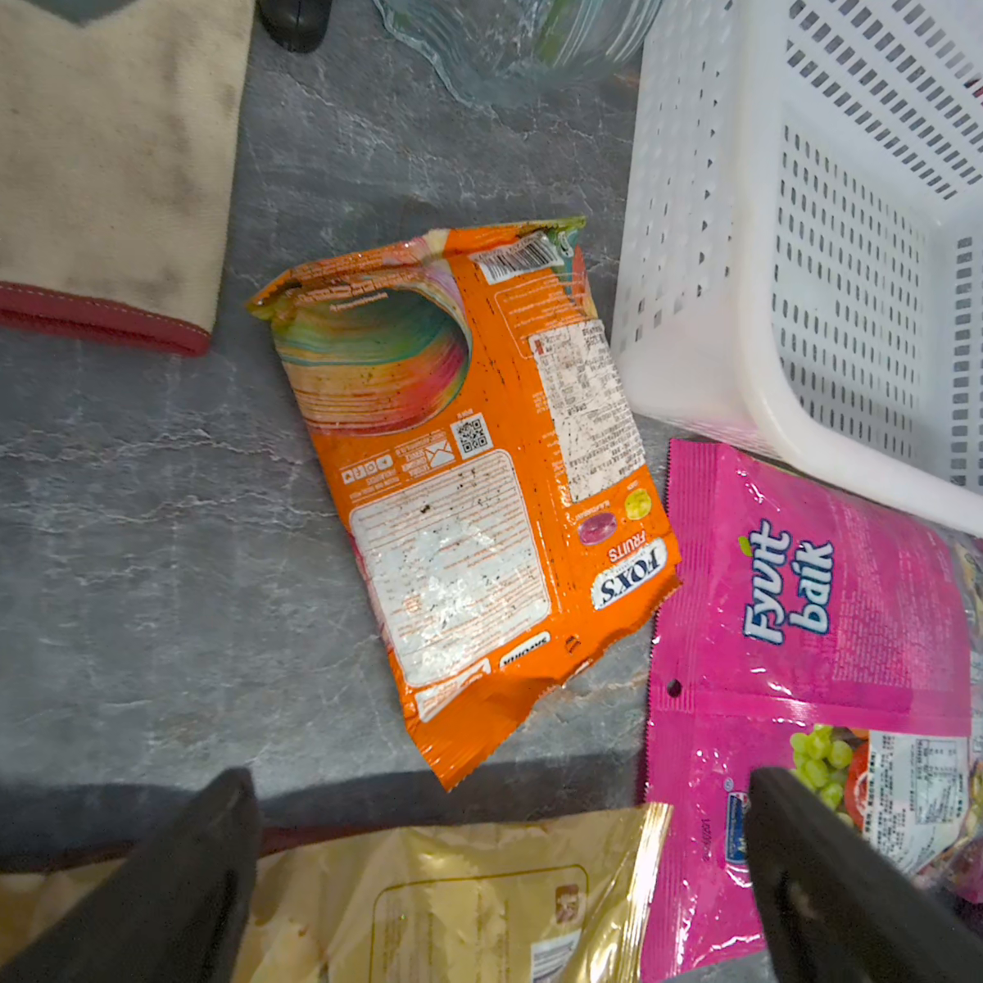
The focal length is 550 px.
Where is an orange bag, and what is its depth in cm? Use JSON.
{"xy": [441, 346], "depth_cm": 18.2}
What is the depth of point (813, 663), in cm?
26.8
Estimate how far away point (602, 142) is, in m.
0.257
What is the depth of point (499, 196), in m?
0.229
